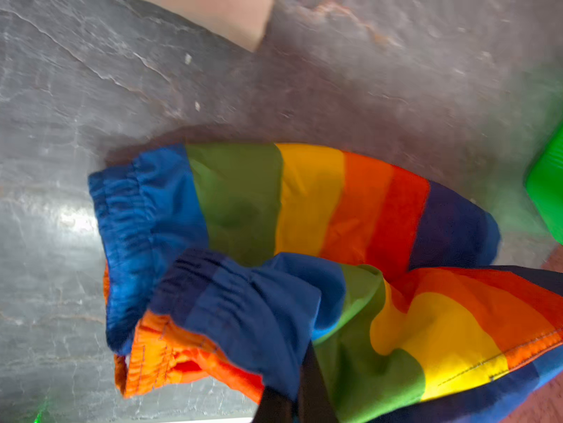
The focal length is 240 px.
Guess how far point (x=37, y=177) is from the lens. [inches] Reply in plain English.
The camera is separated from point (x=37, y=177) by 6.7 inches.
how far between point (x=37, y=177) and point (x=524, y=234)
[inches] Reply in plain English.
Point (x=37, y=177) and point (x=524, y=234) sit about 29.5 inches from each other.
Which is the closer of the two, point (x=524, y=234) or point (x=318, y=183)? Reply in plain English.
The nearer to the camera, of point (x=524, y=234) and point (x=318, y=183), is point (x=318, y=183).
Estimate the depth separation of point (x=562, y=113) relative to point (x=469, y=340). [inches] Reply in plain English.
The difference in camera distance, point (x=562, y=113) minus point (x=469, y=340), is 7.8 inches.
